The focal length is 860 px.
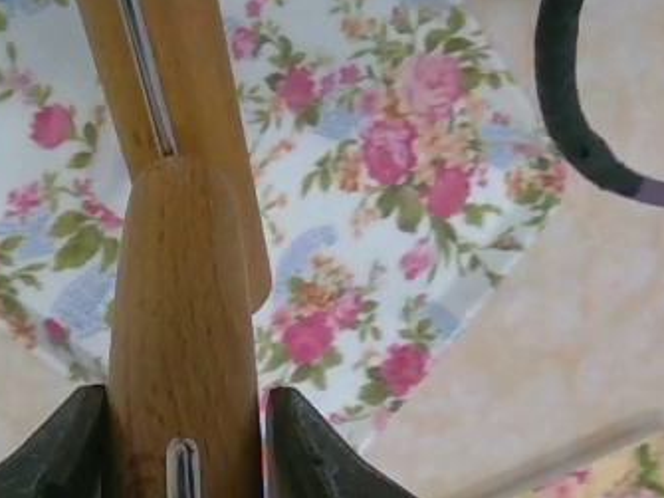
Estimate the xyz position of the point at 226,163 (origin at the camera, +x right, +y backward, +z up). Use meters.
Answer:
(-0.024, -0.193, 0.019)

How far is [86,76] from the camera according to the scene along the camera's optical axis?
0.961 feet

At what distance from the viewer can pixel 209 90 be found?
0.607ft

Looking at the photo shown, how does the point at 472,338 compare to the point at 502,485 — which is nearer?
the point at 472,338

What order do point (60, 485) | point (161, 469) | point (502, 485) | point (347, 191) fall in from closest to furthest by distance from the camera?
1. point (60, 485)
2. point (161, 469)
3. point (347, 191)
4. point (502, 485)

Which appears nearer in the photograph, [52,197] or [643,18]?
[52,197]

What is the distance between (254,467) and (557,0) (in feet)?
0.373

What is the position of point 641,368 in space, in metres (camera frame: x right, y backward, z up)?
(0.176, -0.519, -0.069)

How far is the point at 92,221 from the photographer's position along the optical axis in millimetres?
308

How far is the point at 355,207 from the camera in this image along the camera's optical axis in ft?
1.226

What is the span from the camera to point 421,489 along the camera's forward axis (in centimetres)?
44.6

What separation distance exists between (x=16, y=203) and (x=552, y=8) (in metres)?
0.190

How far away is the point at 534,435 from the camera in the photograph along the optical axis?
484mm

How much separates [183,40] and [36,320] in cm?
16.3

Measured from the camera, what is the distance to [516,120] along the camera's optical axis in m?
0.402

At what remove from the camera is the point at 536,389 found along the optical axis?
47.4 cm

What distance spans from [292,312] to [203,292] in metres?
0.225

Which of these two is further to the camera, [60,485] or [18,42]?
[18,42]

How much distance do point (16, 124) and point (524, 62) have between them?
23.3cm

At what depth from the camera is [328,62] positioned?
34.6 centimetres

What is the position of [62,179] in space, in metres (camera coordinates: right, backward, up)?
(-0.096, -0.297, 0.025)

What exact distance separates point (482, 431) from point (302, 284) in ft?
0.499

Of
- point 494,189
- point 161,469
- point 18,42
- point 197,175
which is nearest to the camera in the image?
point 161,469
